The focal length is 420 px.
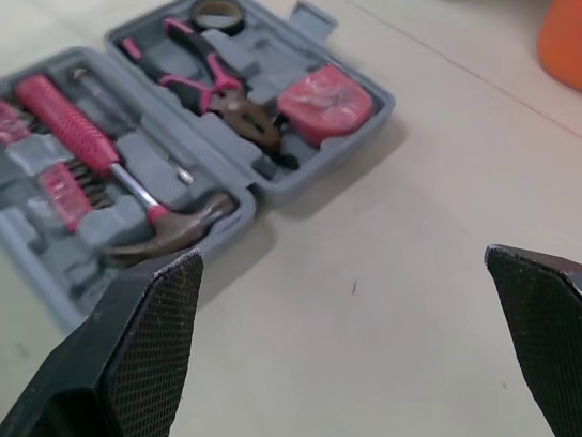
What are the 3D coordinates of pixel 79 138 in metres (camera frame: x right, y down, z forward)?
(-0.133, -0.050, 0.268)

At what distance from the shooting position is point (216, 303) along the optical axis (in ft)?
0.760

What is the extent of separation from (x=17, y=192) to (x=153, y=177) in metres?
0.082

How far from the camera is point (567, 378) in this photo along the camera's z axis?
6.8cm

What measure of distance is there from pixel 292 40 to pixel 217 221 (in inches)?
6.77

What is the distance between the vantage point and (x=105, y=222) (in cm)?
23.6

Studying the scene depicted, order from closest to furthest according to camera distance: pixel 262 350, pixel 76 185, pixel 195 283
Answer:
pixel 195 283
pixel 262 350
pixel 76 185

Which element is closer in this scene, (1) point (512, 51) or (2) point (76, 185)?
(2) point (76, 185)

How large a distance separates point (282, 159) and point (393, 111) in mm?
100

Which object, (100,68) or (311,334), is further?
(100,68)

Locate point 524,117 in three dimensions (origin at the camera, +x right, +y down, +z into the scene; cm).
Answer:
(18.1, -7.8, 31.7)

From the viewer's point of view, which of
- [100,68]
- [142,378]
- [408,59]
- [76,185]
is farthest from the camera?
[408,59]

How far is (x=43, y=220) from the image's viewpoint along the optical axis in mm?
240

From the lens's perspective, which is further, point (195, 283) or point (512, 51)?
point (512, 51)

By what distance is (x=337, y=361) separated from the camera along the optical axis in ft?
0.708

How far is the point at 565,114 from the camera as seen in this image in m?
0.321

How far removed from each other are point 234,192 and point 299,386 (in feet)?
0.371

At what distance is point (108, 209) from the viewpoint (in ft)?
0.796

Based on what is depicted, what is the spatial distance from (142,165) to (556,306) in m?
0.241

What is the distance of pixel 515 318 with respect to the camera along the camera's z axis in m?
0.087

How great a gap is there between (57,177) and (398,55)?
0.889ft

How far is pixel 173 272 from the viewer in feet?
0.278

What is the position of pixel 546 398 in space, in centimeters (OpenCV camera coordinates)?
(4.8, 3.4, 7.6)
